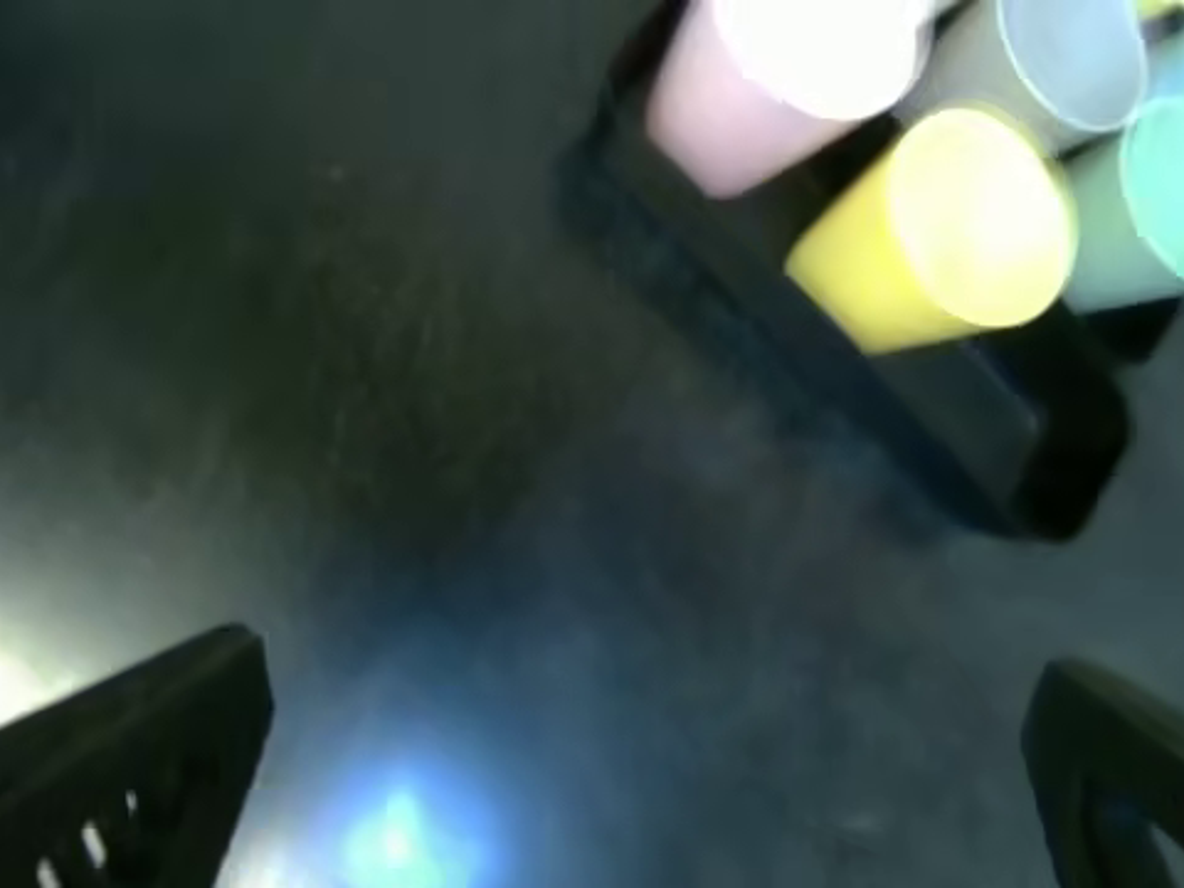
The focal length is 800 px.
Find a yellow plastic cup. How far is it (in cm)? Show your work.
Pixel: (933, 260)
Opposite edges: (854, 341), (1039, 156)
Span in the image = √((1039 - 854)² + (341 - 156)²) = 262 px
Physical span ≈ 8.9 cm
Distance = focal length · physical span / span in the image = 800 · 8.9 / 262 = 27.2 cm
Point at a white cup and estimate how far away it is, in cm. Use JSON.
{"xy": [1076, 50], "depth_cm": 31.6}
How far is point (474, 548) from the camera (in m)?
0.279
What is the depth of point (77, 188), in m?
0.254
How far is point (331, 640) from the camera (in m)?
0.257
